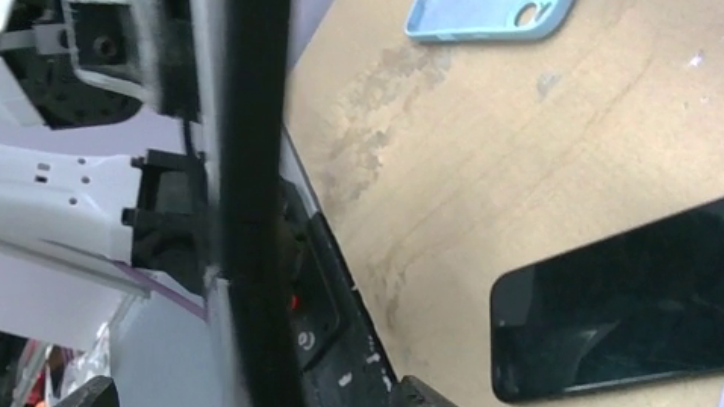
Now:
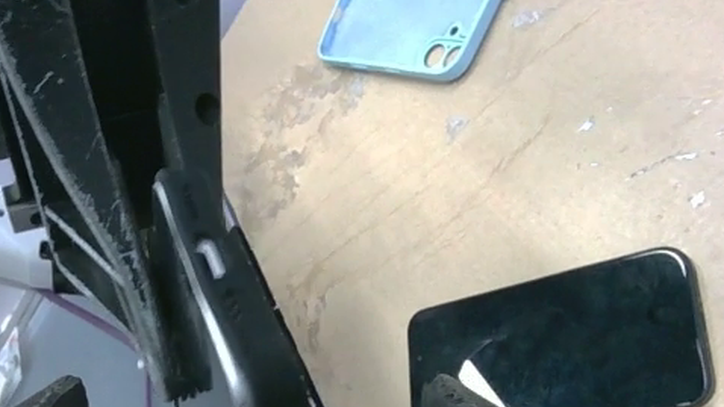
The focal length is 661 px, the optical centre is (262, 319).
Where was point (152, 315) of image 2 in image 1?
moved
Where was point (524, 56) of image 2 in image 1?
[624, 1]
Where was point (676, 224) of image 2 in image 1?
out of view
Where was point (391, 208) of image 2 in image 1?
[476, 175]
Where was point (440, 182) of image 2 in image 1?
[529, 142]
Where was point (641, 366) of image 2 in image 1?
out of view
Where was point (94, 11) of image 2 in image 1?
out of view
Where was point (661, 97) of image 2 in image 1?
out of view
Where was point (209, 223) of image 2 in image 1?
moved
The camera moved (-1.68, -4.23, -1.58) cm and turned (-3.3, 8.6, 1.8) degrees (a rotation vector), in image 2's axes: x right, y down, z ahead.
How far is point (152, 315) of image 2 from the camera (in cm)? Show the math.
In image 1: it moved, so can't triangulate
Estimated depth ≈ 18.8 cm
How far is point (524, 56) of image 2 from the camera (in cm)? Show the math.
In image 1: (624, 1)
Lens distortion: small
With the camera's turn undone = (624, 1) rotated by (3.3, -8.6, -1.8) degrees = (502, -34)
Shift in y = -34 - 56 = -90 px
Pixels from centre = -34 - 319 = -353 px
Depth = (focal length · move down - pixels from centre · move ahead) / shift = (661 · (-4.23) - (-353) · (-1.58)) / (-90) = (-2796.03 - 557.74) / (-90) = -3353.77 / (-90) = 37.3 cm
